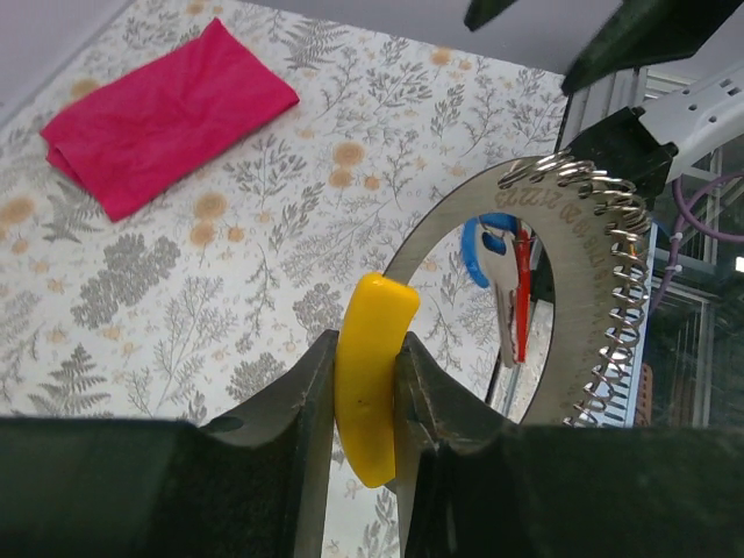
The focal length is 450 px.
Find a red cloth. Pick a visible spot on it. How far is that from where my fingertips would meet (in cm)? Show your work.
Where the fingertips would meet: at (363, 341), depth: about 14.9 cm
Red cloth: at (151, 127), depth: about 57.5 cm
Ahead = object depth - fingertip depth = 57.5 - 14.9 = 42.6 cm
Right of the fingertips: about -28.2 cm
Down from the fingertips: about -22.1 cm
Straight-line distance = sqrt(ahead^2 + right^2 + down^2) = sqrt(42.6^2 + (-28.2)^2 + (-22.1)^2) = 55.7 cm
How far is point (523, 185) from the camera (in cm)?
10.5
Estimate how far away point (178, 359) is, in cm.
45.3
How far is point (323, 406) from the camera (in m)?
0.084
